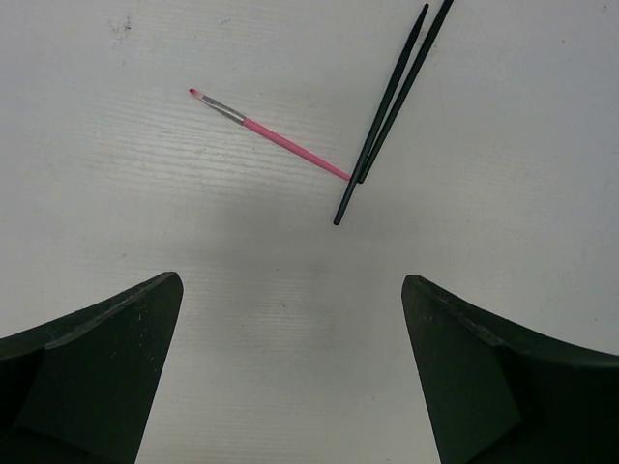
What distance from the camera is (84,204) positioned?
0.793ft

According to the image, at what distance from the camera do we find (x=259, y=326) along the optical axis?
0.27 m

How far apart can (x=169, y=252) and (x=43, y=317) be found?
0.306 feet

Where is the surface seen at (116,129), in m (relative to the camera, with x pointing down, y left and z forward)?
(-0.069, 0.120, 0.238)

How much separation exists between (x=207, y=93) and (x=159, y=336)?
0.565 feet

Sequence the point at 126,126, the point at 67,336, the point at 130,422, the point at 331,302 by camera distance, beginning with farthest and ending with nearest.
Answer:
the point at 331,302, the point at 126,126, the point at 130,422, the point at 67,336

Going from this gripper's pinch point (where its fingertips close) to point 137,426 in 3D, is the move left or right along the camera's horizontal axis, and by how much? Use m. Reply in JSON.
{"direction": "left", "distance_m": 0.045}

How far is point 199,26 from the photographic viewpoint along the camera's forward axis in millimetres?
237

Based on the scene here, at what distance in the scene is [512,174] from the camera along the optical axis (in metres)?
0.28

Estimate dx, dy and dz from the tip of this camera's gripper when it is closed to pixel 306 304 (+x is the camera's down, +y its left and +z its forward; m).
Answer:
(0.030, -0.006, 0.120)

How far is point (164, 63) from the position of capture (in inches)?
9.34

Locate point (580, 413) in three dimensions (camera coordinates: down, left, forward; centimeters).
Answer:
(2.6, -4.1, 5.5)

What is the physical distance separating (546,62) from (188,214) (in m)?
0.28

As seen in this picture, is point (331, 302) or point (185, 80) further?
point (331, 302)

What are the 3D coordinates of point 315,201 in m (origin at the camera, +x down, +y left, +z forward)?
(-0.025, -0.007, 0.261)

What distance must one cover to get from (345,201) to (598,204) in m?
0.20

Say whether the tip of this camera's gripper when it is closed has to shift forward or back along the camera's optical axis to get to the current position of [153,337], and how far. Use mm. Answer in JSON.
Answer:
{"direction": "back", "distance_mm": 27}

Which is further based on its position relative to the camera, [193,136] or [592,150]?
[592,150]

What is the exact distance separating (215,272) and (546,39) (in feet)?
0.94

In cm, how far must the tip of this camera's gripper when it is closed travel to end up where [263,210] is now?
11.6

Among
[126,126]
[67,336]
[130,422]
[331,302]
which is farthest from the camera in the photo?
[331,302]

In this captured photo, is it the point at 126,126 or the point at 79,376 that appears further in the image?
the point at 126,126

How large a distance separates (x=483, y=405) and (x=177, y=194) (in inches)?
8.55

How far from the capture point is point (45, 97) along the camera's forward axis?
0.23 m

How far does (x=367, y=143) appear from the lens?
0.848 feet

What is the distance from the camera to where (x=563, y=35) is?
0.27 meters

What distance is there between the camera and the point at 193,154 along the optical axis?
24.7 cm
